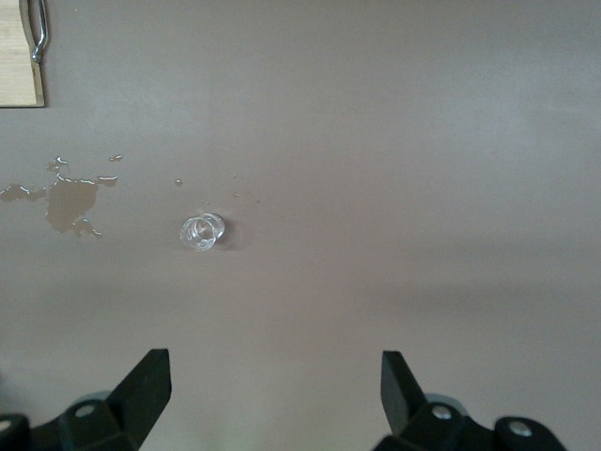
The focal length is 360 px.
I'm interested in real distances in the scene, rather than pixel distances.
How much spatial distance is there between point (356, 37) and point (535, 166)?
32.3 cm

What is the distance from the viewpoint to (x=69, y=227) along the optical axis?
1.877 ft

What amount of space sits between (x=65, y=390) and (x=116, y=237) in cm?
30.0

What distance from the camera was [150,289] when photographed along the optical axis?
0.588 meters

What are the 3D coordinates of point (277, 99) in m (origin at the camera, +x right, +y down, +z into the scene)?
(-0.037, -0.185, 0.525)

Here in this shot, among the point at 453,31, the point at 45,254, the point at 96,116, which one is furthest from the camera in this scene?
the point at 45,254

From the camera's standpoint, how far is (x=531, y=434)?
9.3 centimetres

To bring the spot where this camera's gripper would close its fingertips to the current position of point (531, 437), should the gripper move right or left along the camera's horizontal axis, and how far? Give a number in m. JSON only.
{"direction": "right", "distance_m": 0.069}

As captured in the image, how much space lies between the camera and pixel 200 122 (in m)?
0.535

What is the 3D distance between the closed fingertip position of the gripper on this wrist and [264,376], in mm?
491

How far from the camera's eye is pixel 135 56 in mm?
520

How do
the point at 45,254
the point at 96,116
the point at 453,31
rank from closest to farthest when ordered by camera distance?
the point at 453,31 < the point at 96,116 < the point at 45,254

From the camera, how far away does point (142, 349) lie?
1.998 feet

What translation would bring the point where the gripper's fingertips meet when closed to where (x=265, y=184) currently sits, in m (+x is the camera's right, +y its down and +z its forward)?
(-0.046, -0.124, 0.385)

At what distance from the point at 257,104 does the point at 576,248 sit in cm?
53.0

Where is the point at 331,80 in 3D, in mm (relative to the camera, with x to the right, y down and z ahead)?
(40, -209, 518)

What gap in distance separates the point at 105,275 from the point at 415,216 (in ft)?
1.645

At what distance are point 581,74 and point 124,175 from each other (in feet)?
2.231

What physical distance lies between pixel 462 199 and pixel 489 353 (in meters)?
0.262

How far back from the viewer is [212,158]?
0.544 m

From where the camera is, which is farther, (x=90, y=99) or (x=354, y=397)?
(x=354, y=397)

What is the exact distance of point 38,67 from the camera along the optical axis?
0.521 meters

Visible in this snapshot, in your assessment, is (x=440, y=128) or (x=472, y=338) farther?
(x=472, y=338)

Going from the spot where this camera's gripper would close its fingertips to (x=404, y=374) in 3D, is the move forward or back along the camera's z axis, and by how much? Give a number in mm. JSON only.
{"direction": "back", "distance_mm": 36}

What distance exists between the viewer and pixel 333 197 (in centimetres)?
55.0

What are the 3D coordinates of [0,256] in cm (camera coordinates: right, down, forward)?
(-49.1, 4.7, 58.5)

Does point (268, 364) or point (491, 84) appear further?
point (268, 364)
